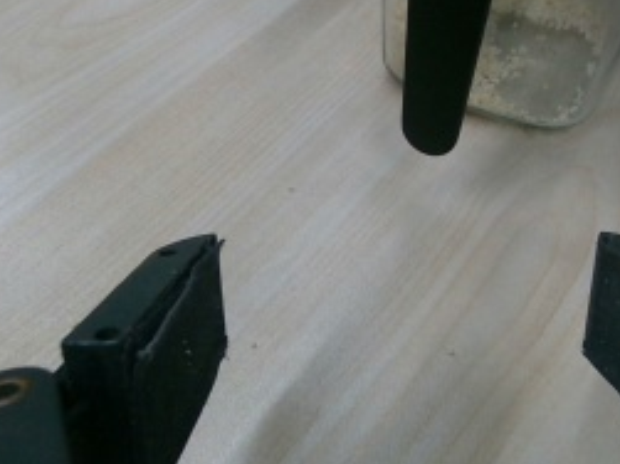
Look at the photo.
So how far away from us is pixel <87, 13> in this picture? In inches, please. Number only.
8.9
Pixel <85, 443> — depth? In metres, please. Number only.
0.069
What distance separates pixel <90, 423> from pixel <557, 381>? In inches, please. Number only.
4.0
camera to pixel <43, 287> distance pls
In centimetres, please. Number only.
15.4
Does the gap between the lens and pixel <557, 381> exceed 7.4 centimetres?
Yep
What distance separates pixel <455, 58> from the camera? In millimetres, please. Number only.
117
